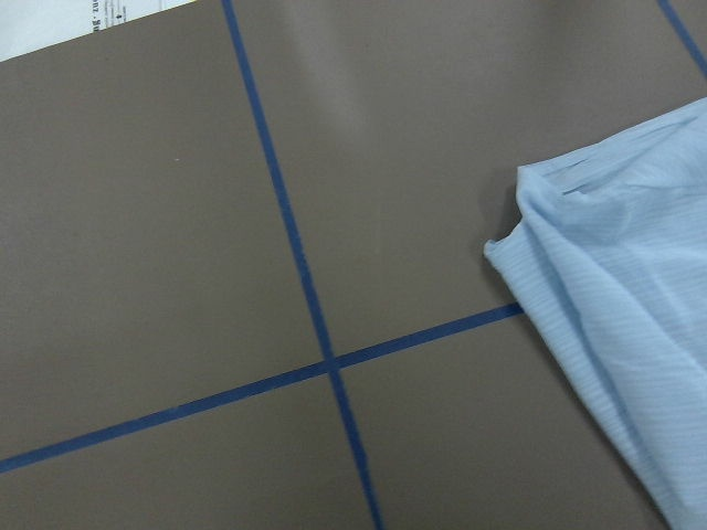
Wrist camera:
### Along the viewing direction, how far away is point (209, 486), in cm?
41.4 cm

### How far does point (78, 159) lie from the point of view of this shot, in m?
0.511 m

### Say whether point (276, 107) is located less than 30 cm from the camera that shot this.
No

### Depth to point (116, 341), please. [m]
0.456 m

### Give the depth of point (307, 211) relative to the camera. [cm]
46.4 cm

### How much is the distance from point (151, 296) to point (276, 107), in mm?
213 mm

